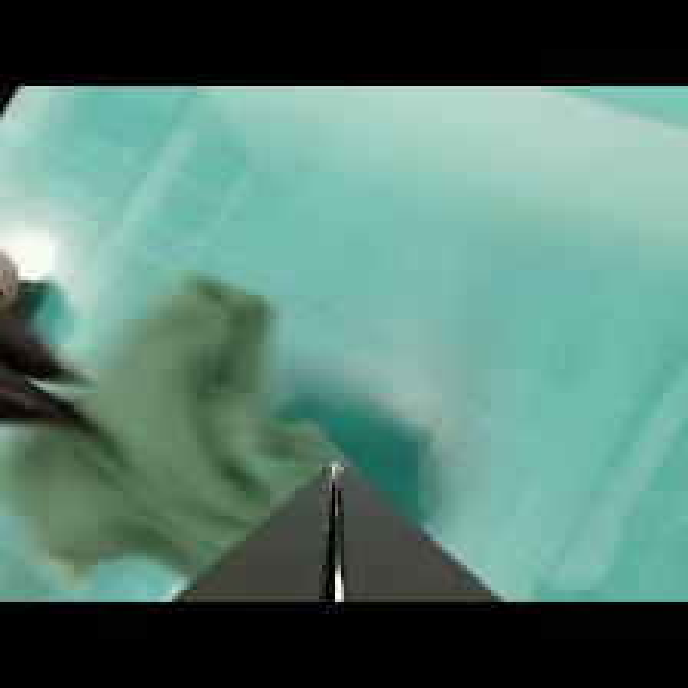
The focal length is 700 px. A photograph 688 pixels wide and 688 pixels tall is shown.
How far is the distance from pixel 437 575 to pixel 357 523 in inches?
1.06

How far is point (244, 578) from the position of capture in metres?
0.110

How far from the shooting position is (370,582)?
120mm

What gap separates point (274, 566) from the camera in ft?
0.377

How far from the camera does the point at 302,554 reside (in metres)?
0.119

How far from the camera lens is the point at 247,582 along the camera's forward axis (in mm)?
109

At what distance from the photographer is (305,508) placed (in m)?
0.140

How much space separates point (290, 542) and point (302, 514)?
0.013 metres

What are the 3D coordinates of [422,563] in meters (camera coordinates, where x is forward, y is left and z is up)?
(0.118, -0.021, -0.030)

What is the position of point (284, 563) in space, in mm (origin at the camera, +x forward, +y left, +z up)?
(116, 2, -30)

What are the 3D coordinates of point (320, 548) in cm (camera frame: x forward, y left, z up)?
(12.3, -0.4, -2.9)

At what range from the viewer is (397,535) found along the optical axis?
129 mm

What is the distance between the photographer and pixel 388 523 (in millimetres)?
135

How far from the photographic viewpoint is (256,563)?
0.116 meters
